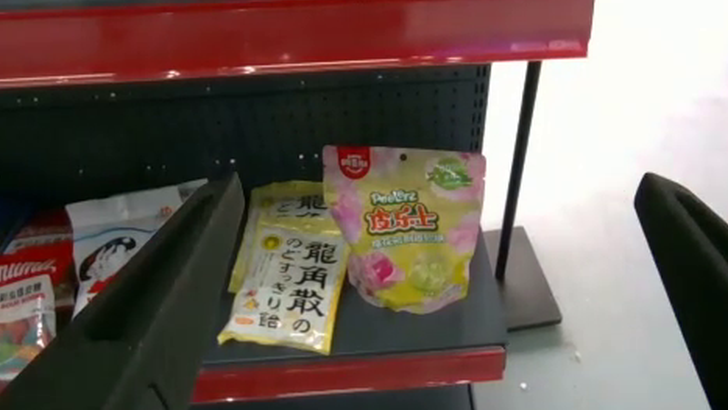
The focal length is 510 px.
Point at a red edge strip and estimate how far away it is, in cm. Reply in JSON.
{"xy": [307, 35], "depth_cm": 28.1}
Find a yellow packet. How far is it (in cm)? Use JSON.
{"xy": [404, 192], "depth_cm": 54.5}
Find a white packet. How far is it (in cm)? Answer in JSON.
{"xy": [116, 222], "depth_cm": 67.7}
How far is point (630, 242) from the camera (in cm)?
135.1
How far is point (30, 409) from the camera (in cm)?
6.8
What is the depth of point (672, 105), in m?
1.700
